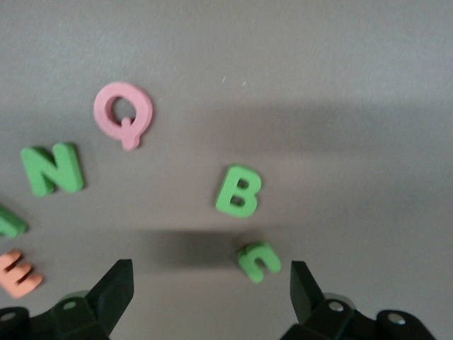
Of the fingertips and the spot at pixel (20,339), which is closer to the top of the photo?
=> the fingertips
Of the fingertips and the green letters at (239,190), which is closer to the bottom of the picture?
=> the fingertips
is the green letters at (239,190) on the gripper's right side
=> yep
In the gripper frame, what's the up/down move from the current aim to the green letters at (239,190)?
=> up by 5.0 centimeters
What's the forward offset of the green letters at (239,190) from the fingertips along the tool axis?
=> 1.5 centimeters
